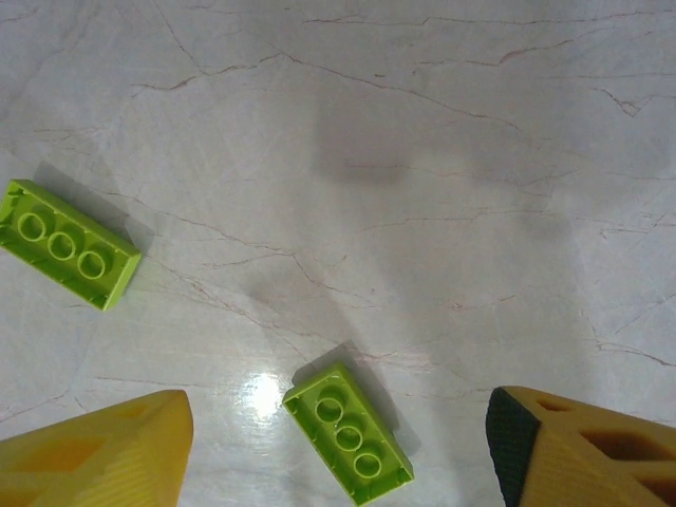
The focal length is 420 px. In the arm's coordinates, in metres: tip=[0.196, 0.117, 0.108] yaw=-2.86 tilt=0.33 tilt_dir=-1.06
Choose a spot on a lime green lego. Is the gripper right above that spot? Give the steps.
Lime green lego: pixel (43, 229)
Going straight down, the gripper lands at: (355, 302)
Error right in the image ≈ -0.140 m
Error up in the image ≈ 0.035 m
Image right, in the arm's axes = (cos(yaw), sin(yaw)) = (cos(-2.86), sin(-2.86)) = (-0.961, -0.278)
Image up, in the arm's axes = (-sin(yaw), cos(yaw)) = (0.278, -0.961)
Move = error right · image right + error up · image up = -0.140 · (-0.961, -0.278) + 0.035 · (0.278, -0.961) = (0.144, 0.005) m
New position = tip + move = (0.196, 0.117) + (0.144, 0.005) = (0.340, 0.122) m
Length of the move = √(0.144² + 0.005²) = 0.144 m
Lined up (within 0.02 m)? 0.144 ≥ 0.02, so no
